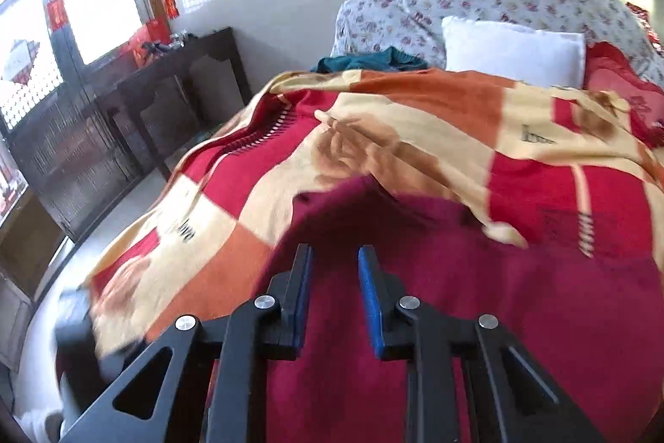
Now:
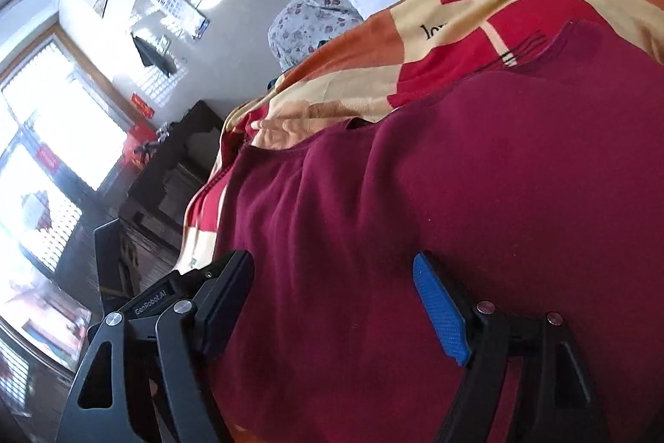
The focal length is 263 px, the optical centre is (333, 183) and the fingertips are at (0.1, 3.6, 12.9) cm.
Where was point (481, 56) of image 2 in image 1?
[567, 200]
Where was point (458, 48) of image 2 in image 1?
[548, 172]
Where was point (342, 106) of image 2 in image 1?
[438, 168]
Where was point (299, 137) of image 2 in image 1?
[380, 170]
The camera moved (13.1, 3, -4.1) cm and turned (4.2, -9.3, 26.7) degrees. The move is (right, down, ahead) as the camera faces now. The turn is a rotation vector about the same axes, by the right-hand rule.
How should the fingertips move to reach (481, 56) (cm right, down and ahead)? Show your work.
Match in image 1: (567, 200)
Lens distortion: too large to triangulate
Depth: about 20.7 cm
Right of the camera: about 14.6 cm
Down from the camera: about -12.5 cm
Offset = (right, down, depth) - fingertips = (14.6, -12.5, 20.7) - (0.1, 3.6, 12.9) = (14.5, -16.1, 7.8) cm
Is that point where the fingertips would close? no
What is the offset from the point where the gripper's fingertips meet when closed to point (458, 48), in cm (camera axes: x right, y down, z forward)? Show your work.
Match in image 1: (548, 172)
Lens distortion: too large to triangulate
Depth: about 24.4 cm
Right of the camera: about 14.3 cm
Down from the camera: about -15.4 cm
Offset = (right, down, depth) - fingertips = (14.3, -15.4, 24.4) - (0.1, 3.6, 12.9) = (14.2, -19.0, 11.5) cm
Is that point where the fingertips would close? no
